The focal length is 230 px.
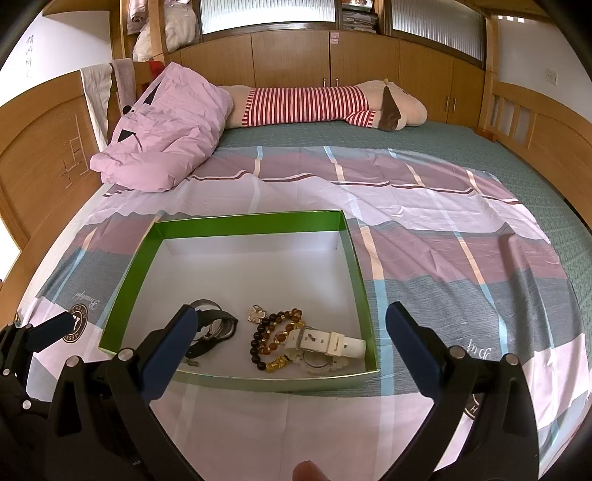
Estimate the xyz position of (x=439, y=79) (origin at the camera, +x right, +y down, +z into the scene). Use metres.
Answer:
(0.824, -0.915, 0.840)

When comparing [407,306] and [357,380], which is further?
[407,306]

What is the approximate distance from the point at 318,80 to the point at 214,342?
117.2 centimetres

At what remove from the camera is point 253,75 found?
90.2cm

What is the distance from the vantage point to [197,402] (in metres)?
0.185

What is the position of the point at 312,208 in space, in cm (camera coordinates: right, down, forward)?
(3.7, -6.2, 42.0)

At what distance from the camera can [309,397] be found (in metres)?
0.192

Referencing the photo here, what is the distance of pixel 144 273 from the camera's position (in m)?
0.264

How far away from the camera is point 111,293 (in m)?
0.287

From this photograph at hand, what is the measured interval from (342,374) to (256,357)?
93 millimetres

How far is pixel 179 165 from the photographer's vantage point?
512mm

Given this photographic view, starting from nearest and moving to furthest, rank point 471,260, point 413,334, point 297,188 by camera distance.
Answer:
point 413,334 < point 471,260 < point 297,188

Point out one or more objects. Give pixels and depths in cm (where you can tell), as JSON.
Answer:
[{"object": "shallow green-walled box", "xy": [252, 221], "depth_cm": 29.8}, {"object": "white watch", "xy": [325, 343], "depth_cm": 18.1}, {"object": "long striped plush toy", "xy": [322, 103], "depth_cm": 81.5}, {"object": "black watch", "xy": [214, 325]}, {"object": "crumpled pink quilt", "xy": [162, 140], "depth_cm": 52.0}, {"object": "flower charm", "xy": [258, 314], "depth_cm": 25.4}]

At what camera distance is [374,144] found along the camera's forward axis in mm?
664

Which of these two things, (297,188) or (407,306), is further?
(297,188)

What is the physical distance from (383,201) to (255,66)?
0.967 meters

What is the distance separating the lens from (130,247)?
36.4 centimetres

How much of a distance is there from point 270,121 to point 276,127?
4.2 cm
